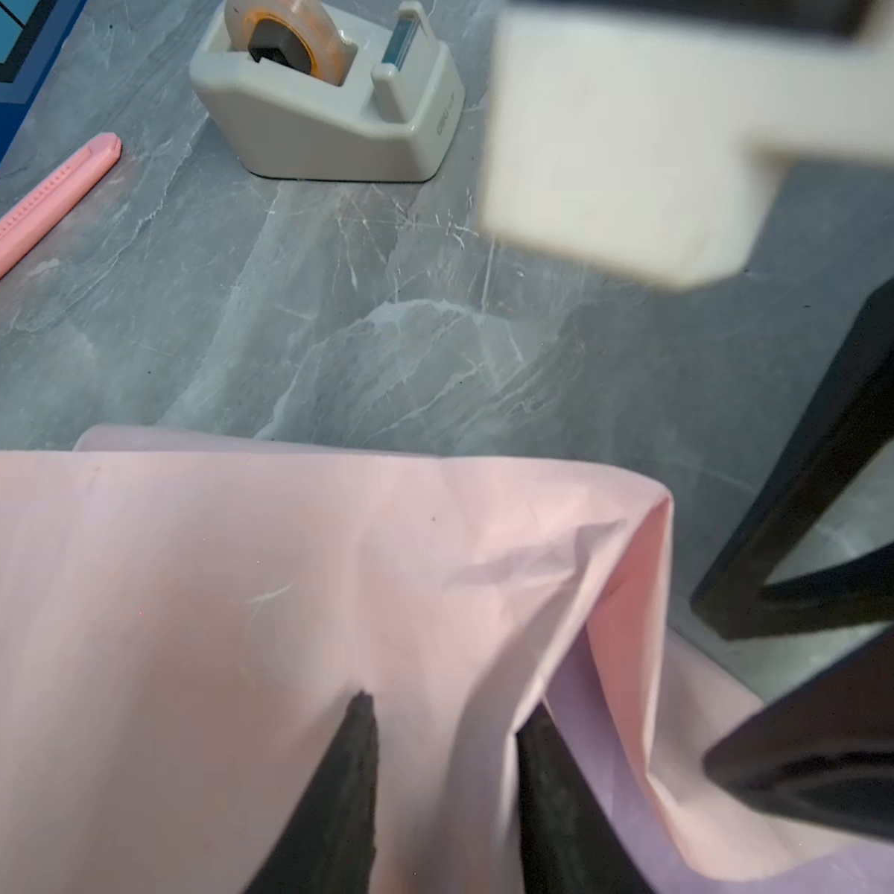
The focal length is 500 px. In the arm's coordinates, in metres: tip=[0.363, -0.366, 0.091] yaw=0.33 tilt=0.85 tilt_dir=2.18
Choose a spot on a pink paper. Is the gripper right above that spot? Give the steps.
Pink paper: at (183, 619)
Where the gripper would land: (443, 728)
Offset right in the picture ≈ -0.058 m
Offset up in the picture ≈ 0.019 m
Picture right, in the arm's axes = (cos(yaw), sin(yaw)) = (cos(0.33), sin(0.33)) = (0.946, 0.324)
Picture up, in the arm's axes = (-sin(yaw), cos(yaw)) = (-0.324, 0.946)
Move = offset right × picture right + offset up × picture up = -0.058 × (0.946, 0.324) + 0.019 × (-0.324, 0.946) = (-0.061, -0.001) m
Goal = tip + move = (0.363, -0.366) + (-0.061, -0.001) = (0.302, -0.367) m
Length of the move = √((-0.061)² + (-0.001)²) = 0.061 m
Lined up (within 0.02 m)? 0.061 ≥ 0.02, so no
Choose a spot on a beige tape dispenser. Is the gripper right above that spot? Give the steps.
Beige tape dispenser: at (330, 101)
Where the gripper would land: (443, 728)
Offset right in the picture ≈ -0.062 m
Offset up in the picture ≈ 0.218 m
Picture right, in the arm's axes = (cos(yaw), sin(yaw)) = (cos(0.33), sin(0.33)) = (0.946, 0.324)
Picture up, in the arm's axes = (-sin(yaw), cos(yaw)) = (-0.324, 0.946)
Move = offset right × picture right + offset up × picture up = -0.062 × (0.946, 0.324) + 0.218 × (-0.324, 0.946) = (-0.129, 0.186) m
Goal = tip + move = (0.363, -0.366) + (-0.129, 0.186) = (0.234, -0.180) m
Length of the move = √((-0.129)² + 0.186²) = 0.226 m
Lined up (within 0.02 m)? 0.226 ≥ 0.02, so no
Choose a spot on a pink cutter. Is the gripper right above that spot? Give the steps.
Pink cutter: at (21, 224)
Where the gripper would land: (443, 728)
Offset right in the picture ≈ -0.282 m
Offset up in the picture ≈ 0.232 m
Picture right, in the arm's axes = (cos(yaw), sin(yaw)) = (cos(0.33), sin(0.33)) = (0.946, 0.324)
Picture up, in the arm's axes = (-sin(yaw), cos(yaw)) = (-0.324, 0.946)
Move = offset right × picture right + offset up × picture up = -0.282 × (0.946, 0.324) + 0.232 × (-0.324, 0.946) = (-0.342, 0.128) m
Goal = tip + move = (0.363, -0.366) + (-0.342, 0.128) = (0.021, -0.238) m
Length of the move = √((-0.342)² + 0.128²) = 0.365 m
Lined up (within 0.02 m)? 0.365 ≥ 0.02, so no
